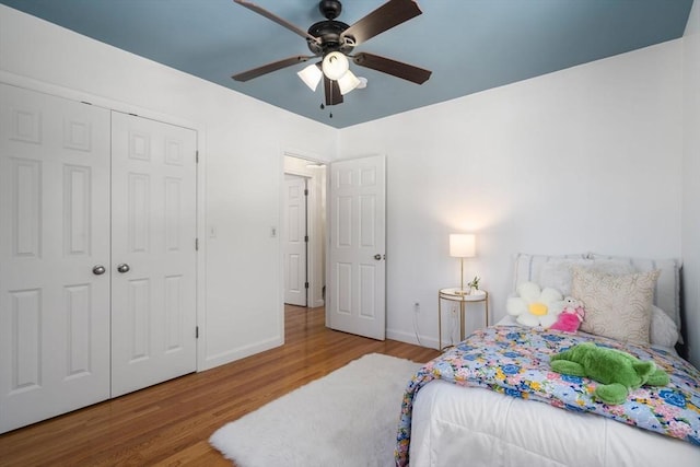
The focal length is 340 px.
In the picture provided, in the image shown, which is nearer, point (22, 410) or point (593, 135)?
point (22, 410)

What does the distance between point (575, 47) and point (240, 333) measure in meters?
3.72

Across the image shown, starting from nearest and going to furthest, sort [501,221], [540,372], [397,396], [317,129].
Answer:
[540,372] < [397,396] < [501,221] < [317,129]

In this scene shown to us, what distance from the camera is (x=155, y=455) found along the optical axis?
1.87 m

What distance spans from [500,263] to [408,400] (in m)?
2.01

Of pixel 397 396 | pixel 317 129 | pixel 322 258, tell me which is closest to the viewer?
pixel 397 396

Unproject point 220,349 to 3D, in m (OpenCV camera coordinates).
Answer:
(-1.22, 1.09, 3.19)

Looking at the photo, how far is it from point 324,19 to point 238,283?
2403 mm

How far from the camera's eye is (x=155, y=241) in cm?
276

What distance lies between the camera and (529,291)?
8.26 ft

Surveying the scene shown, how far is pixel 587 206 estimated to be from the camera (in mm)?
2756

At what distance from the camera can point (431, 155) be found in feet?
12.1

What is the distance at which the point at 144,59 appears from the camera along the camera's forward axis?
106 inches

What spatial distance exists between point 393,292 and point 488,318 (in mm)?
1106

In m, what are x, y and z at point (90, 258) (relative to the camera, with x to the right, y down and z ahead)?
(-1.85, 0.18, 2.42)

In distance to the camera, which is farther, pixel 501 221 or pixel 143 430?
pixel 501 221

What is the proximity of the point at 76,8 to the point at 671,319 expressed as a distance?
4103 mm

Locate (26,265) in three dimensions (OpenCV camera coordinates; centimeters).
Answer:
(-206, 20, 216)

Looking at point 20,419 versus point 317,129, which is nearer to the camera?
point 20,419

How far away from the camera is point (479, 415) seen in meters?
1.38

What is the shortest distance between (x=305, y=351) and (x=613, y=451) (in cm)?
281

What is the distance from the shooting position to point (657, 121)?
250 centimetres

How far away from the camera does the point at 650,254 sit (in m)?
2.50
